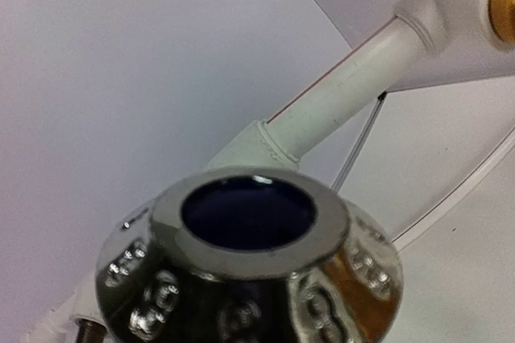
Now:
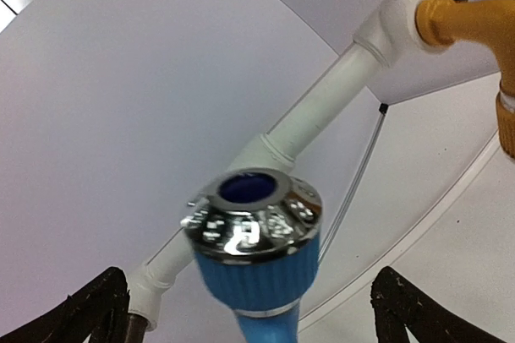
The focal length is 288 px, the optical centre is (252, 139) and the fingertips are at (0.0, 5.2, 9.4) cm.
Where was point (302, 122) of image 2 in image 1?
[316, 113]
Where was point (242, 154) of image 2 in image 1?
[230, 146]
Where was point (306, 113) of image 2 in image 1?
[322, 102]
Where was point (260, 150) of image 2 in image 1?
[255, 145]
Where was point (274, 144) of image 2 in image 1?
[275, 139]
